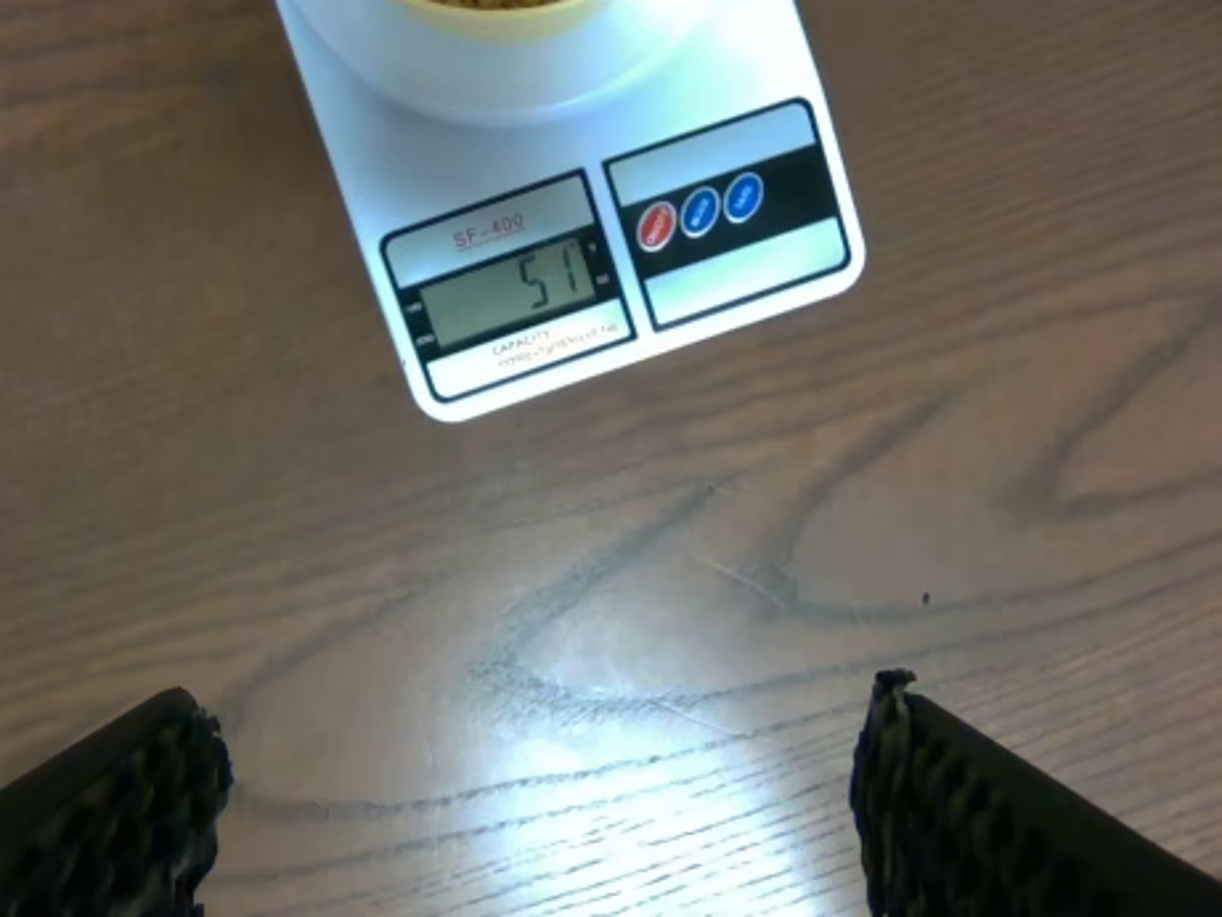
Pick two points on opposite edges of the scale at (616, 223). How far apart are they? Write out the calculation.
Physical size ≈ 14.9 cm
Opposite edges: (345, 199), (805, 45)
Size in the image = √((805 - 345)² + (199 - 45)²) = 485 px
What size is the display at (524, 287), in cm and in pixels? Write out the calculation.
Physical size ≈ 5.1 cm
Opposite edges: (430, 318), (586, 268)
Size in the image = √((586 - 430)² + (318 - 268)²) = 164 px
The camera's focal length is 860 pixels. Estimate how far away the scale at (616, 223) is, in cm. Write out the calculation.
Depth = focal length · physical size / size in the image = 860 · 14.9 / 485 = 26.4 cm
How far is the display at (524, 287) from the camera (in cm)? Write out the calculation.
Depth = focal length · physical size / size in the image = 860 · 5.1 / 164 = 26.7 cm
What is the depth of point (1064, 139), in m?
0.287
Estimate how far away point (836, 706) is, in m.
0.293
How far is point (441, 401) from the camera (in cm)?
27.2
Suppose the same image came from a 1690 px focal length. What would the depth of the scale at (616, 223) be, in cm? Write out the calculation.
Depth = focal length · physical size / size in the image = 1690 · 14.9 / 485 = 51.9 cm
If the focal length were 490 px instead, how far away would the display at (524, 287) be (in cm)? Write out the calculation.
Depth = focal length · physical size / size in the image = 490 · 5.1 / 164 = 15.2 cm
